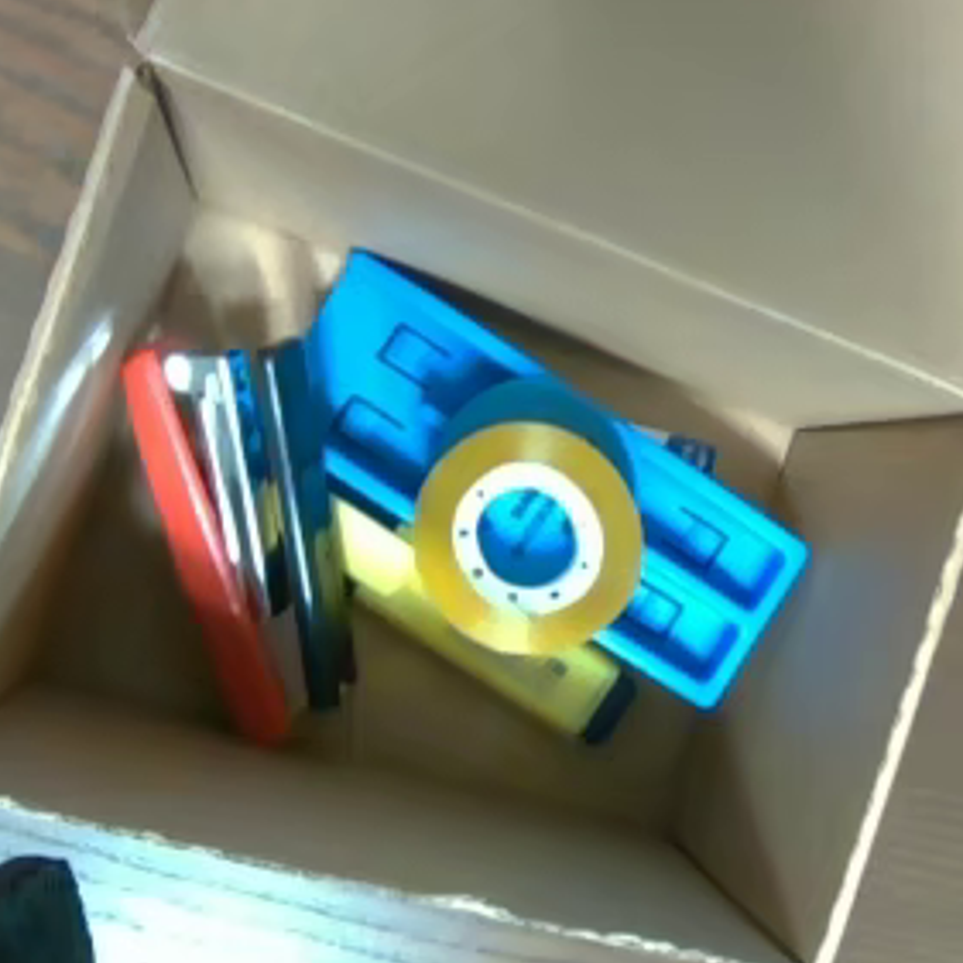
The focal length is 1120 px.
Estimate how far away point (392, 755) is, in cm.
31.1
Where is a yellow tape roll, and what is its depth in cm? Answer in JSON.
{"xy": [522, 457], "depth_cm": 25.8}
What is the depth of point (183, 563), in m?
0.266
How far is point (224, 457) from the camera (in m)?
0.260
